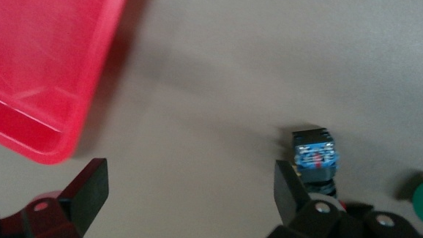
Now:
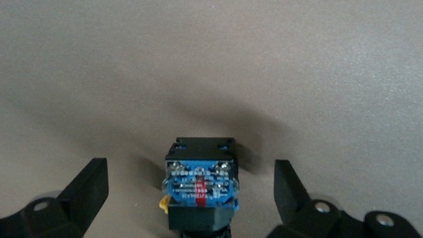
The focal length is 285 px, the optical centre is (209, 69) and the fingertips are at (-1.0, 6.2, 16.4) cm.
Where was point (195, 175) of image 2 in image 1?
[313, 151]
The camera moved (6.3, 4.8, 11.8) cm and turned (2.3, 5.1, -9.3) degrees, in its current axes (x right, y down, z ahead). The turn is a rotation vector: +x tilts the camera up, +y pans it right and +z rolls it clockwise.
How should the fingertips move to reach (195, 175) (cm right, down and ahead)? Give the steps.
Match in image 1: (313, 151)
Lens distortion: small
Without the rotation = (313, 151) rotated by (-2.3, -5.1, 9.3) degrees = (271, 175)
Parallax in x = 271 − 195 = 76 px
Pixels from centre = 271 − 209 = 62 px
Depth = (focal length × move right − pixels from centre × move ahead) ÷ parallax = (285 × 6.3 − 62 × 11.8) ÷ 76 = (1795.5 − 731.6) ÷ 76 = 1063.9 ÷ 76 = 14.0 cm
Right of the camera = (x − centre x) × depth ÷ focal length = (195 − 209) × 14.0 ÷ 285 = -0.7 cm
Down from the camera = (y − centre y) × depth ÷ focal length = (175 − 69) × 14.0 ÷ 285 = 5.2 cm
From the fingertips = (right, down, depth) − fingertips = (-0.7, 5.2, 14.0) − (-1.0, 6.2, 16.4) = (0.3, -1.0, -2.4) cm
Would closing now pinch that exact spot? maybe
